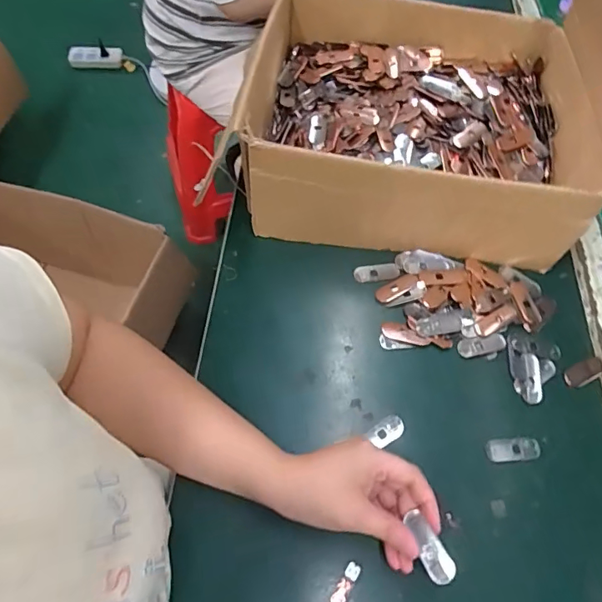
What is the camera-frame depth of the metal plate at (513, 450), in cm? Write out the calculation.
Opposite edges: (486, 452), (540, 448)
True size parallel to the image plane: about 5.1 cm
Apparent size = sqrt((540 - 486)^2 + (452 - 448)^2) = 54 px
Focal length: about 490 px
Depth = focal length * true size / apparent size = 490 * 5.1 / 54 = 46.3 cm
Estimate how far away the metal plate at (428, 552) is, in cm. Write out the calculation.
Opposite edges: (406, 513), (450, 583)
True size parallel to the image plane: about 6.2 cm
Apparent size = sqrt((450 - 406)^2 + (583 - 513)^2) = 83 px
Depth = focal length * true size / apparent size = 490 * 6.2 / 83 = 36.6 cm
